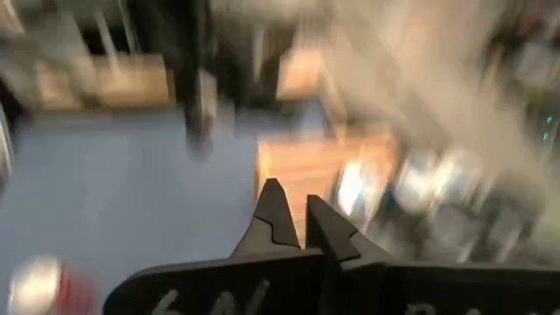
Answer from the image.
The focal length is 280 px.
How much distance separates the camera from point (72, 188) in centimetres?
55.5

Compute the depth of point (276, 219) in camera coordinates. Give it in centimetres.
8.0

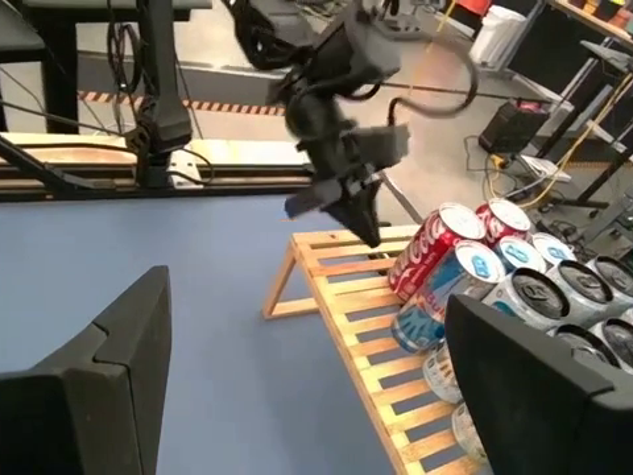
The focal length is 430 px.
How much distance separates the camera from point (417, 158) in centimetres?
305.9

Compute the depth of point (194, 368) in camera coordinates. Give it in centimetres.
55.8

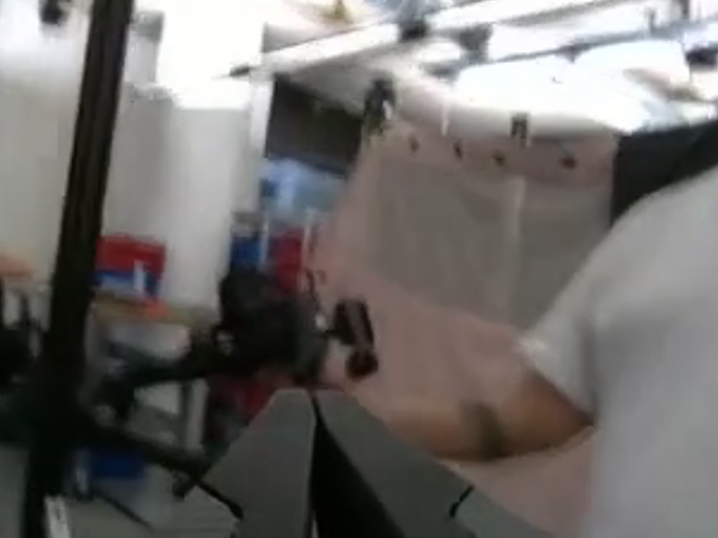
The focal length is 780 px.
How much distance separates the camera from point (329, 491) in centimetres?
8.8

Compute the depth of point (386, 438) in camera coordinates. Give it in centimetres.
8.8

